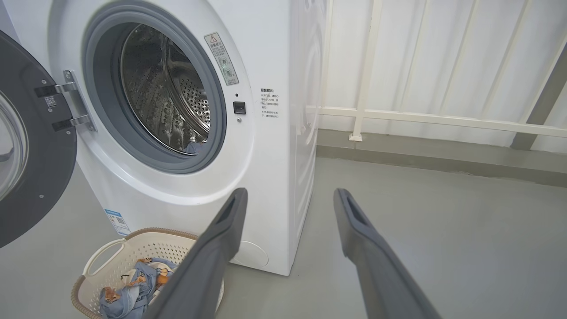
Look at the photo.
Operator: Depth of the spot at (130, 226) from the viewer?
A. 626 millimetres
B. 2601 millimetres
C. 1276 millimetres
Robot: A. 626 millimetres
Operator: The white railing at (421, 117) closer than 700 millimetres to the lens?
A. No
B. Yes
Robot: A. No
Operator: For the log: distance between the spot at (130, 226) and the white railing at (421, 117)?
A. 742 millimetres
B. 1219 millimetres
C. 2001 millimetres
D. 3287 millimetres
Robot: B. 1219 millimetres
